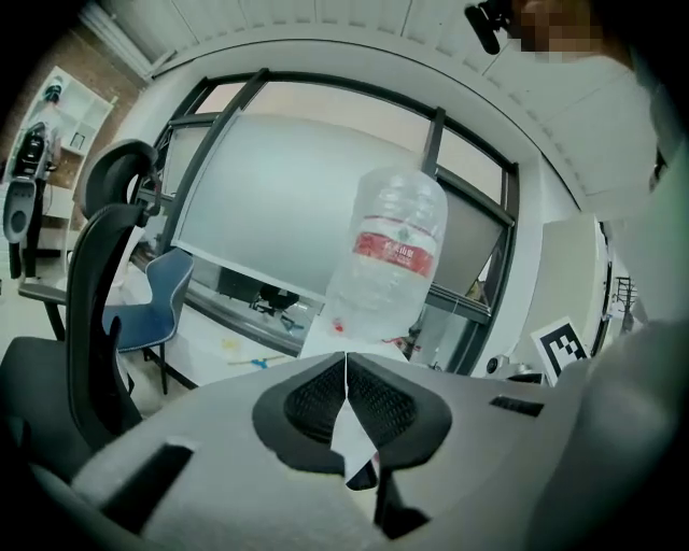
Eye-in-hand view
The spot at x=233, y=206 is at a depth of 97.2 centimetres.
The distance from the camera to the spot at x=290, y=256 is 100.9 centimetres.
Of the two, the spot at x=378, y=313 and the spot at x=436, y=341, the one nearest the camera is the spot at x=378, y=313.
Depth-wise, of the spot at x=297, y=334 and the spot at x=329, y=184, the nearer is the spot at x=329, y=184.
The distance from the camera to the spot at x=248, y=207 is 97.6 centimetres.
